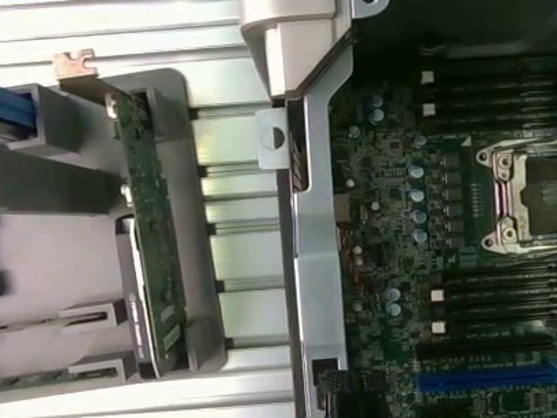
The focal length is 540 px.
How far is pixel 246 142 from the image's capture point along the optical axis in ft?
1.235

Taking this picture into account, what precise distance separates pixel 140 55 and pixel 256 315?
0.641 feet

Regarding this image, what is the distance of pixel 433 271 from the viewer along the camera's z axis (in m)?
0.344

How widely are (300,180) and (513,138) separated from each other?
0.189 metres

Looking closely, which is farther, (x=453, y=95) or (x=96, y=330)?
(x=96, y=330)

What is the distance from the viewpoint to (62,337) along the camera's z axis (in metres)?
0.374

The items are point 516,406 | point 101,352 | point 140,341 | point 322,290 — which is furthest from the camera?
point 101,352

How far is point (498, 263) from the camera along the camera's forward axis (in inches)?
13.43

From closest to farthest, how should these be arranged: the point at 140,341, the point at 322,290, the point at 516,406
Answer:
the point at 322,290
the point at 140,341
the point at 516,406

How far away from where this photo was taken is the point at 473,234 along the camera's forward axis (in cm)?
34.3

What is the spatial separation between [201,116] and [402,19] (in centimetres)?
16.6

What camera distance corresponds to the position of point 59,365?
1.228 feet

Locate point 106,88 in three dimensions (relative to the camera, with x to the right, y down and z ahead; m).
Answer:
(-0.086, -0.061, 0.284)

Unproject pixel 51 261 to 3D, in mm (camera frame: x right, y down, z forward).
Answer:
(-151, 36, 376)

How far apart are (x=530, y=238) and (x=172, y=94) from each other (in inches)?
10.07

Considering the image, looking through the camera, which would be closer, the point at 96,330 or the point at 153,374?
the point at 153,374

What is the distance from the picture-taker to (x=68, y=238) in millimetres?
375

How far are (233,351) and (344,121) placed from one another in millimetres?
173

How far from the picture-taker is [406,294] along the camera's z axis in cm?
34.6

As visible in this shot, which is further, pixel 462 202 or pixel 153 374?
pixel 462 202

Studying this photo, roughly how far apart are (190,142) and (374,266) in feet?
0.489

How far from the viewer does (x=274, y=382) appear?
0.370 m

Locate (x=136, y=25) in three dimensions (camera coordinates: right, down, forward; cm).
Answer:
(-9.7, -12.6, 38.5)
